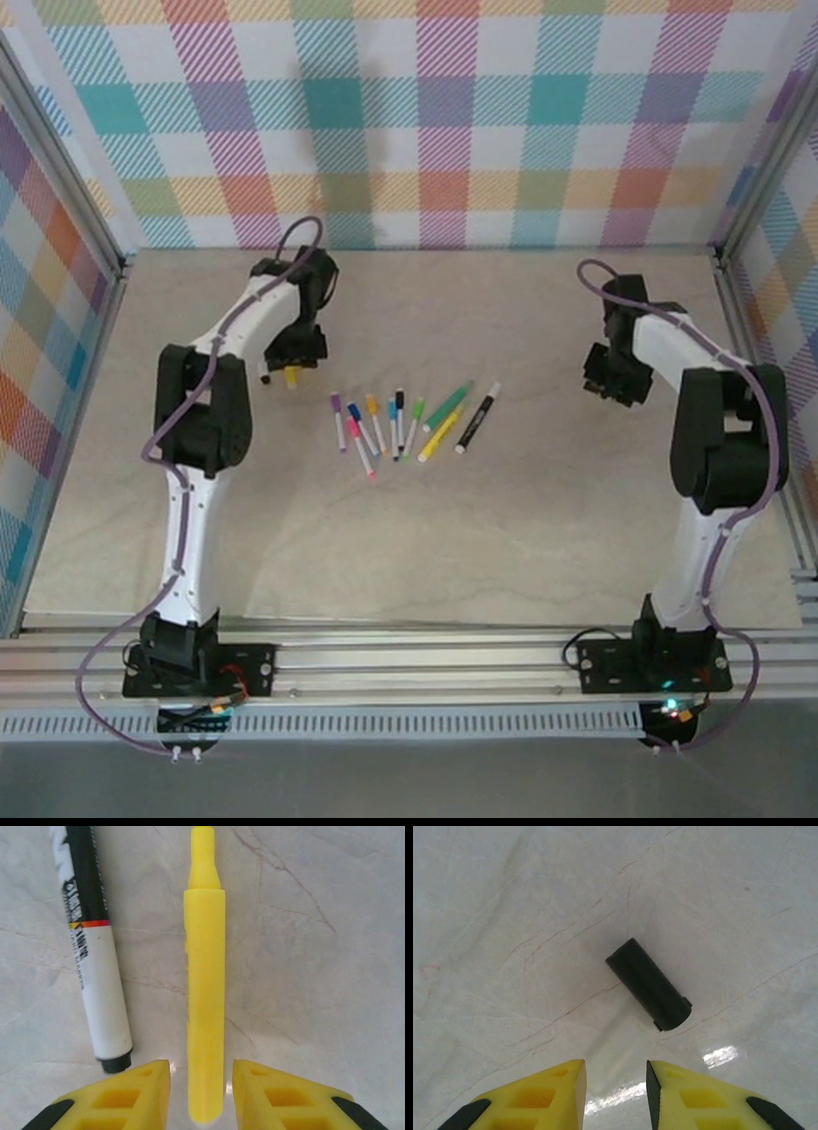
the spot at pixel column 741, row 890/the spot at pixel column 623, row 1077 closer to camera: the spot at pixel column 741, row 890
the spot at pixel column 663, row 1093/the spot at pixel column 457, row 894 closer to camera: the spot at pixel column 663, row 1093
depth of the short black pen cap at column 648, row 985: 3.8 inches
Euclidean distance the short black pen cap at column 648, row 985 to the spot at pixel column 741, row 890: 2.1 inches
